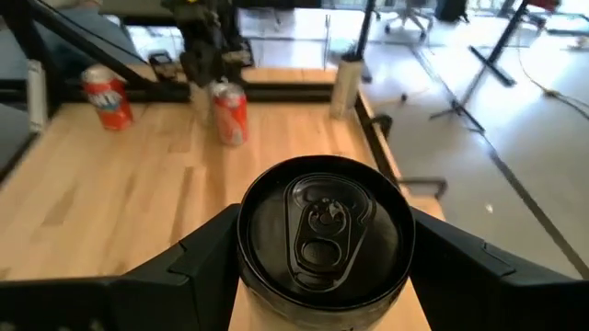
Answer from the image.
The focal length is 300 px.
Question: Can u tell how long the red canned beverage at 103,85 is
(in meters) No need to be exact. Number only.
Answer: 0.14

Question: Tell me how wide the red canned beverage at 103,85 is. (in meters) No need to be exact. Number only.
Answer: 0.07

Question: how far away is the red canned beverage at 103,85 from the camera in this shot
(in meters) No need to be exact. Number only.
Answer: 0.59

